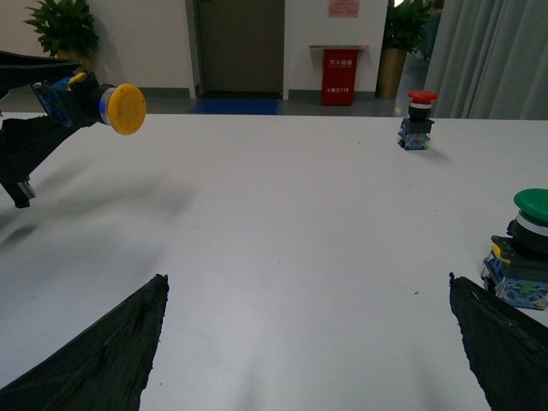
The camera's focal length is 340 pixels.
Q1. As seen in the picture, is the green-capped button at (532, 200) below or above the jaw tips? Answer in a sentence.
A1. In the picture, the green-capped button at (532, 200) is above the jaw tips.

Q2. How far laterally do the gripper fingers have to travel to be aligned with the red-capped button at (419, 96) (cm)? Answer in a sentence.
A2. In the left-right direction, the red-capped button at (419, 96) is displaced from the claw by 18.2 cm right.

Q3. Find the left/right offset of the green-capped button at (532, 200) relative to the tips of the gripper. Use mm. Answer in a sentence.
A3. The lateral move that lines the hand up with the green-capped button at (532, 200) is 144 mm right.

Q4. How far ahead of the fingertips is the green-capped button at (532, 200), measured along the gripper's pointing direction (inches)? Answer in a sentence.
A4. The forward offset of the green-capped button at (532, 200) from the gripper's fingertips along the gripper's pointing direction is 3.9 in.

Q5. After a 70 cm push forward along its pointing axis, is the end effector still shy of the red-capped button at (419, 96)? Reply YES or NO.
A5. NO

